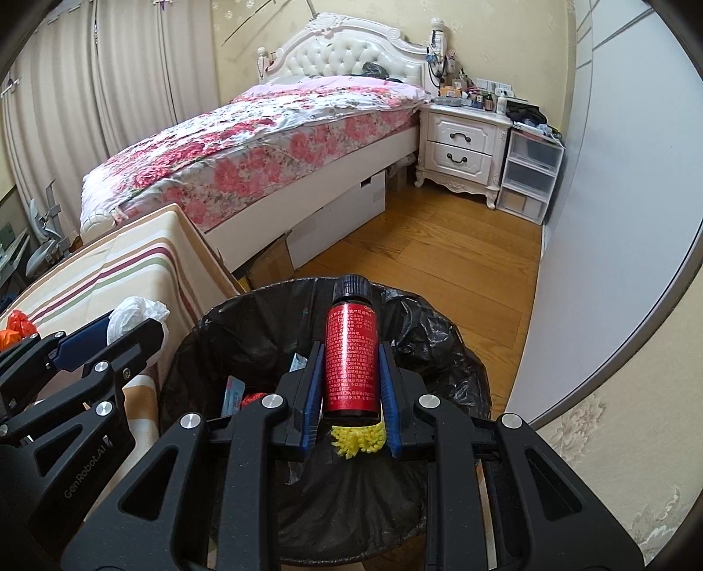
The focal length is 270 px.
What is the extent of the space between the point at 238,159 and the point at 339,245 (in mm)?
671

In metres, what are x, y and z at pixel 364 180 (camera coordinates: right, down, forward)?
(0.053, -0.475, 1.184)

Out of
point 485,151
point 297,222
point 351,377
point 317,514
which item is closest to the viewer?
point 351,377

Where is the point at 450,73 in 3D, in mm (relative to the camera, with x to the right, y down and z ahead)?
(647, -1392, 1307)

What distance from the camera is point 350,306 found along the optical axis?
0.388 feet

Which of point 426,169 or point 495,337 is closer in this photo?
point 495,337

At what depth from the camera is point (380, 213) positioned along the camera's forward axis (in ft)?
4.64

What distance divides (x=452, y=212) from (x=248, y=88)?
104.44 inches

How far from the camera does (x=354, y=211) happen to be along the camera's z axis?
48.96 inches

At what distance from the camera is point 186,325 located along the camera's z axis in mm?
247

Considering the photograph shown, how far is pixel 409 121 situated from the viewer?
50.13 inches

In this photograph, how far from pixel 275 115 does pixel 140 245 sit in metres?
0.73

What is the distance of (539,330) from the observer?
2.235 ft

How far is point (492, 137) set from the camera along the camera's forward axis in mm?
1159

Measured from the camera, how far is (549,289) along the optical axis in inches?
28.97

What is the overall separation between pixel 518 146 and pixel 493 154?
163 millimetres

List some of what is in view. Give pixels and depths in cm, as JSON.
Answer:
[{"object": "paper ball", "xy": [132, 314], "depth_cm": 10.3}, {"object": "small red bottle", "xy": [350, 360], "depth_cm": 10.2}, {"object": "black-lined trash bin", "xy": [443, 351], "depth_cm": 20.6}]

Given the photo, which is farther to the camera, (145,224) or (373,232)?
(373,232)
